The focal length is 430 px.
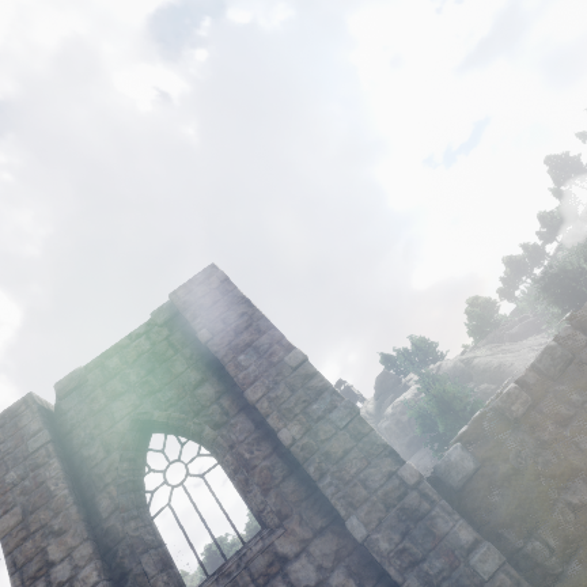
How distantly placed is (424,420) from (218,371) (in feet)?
153

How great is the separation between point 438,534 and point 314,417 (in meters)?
2.37

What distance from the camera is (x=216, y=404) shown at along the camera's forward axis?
837cm

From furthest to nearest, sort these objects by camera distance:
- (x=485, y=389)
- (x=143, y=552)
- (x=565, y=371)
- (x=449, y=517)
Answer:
(x=485, y=389), (x=565, y=371), (x=143, y=552), (x=449, y=517)

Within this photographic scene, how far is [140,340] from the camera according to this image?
9.40 meters

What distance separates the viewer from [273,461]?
769 centimetres

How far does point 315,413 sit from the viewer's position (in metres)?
7.74

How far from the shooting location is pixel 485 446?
24.5ft

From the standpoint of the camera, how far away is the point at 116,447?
8115 mm

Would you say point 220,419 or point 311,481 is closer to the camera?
point 311,481

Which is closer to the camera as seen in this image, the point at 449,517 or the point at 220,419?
the point at 449,517

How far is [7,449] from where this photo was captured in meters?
8.05

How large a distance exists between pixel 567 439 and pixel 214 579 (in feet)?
19.4

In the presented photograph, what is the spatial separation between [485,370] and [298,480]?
237 ft

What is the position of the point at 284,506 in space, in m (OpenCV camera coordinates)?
(-0.19, 3.43, 7.28)

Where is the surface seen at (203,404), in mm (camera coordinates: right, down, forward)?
(-1789, 2134, 8399)

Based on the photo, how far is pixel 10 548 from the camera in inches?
278

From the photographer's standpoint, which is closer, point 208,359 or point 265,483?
point 265,483

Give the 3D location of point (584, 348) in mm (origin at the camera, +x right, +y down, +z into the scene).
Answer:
(5008, 941, 8175)

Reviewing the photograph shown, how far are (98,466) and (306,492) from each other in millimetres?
3854

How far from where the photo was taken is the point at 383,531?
6.67 m

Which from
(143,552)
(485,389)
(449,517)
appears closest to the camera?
(449,517)

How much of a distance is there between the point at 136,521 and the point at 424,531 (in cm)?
462
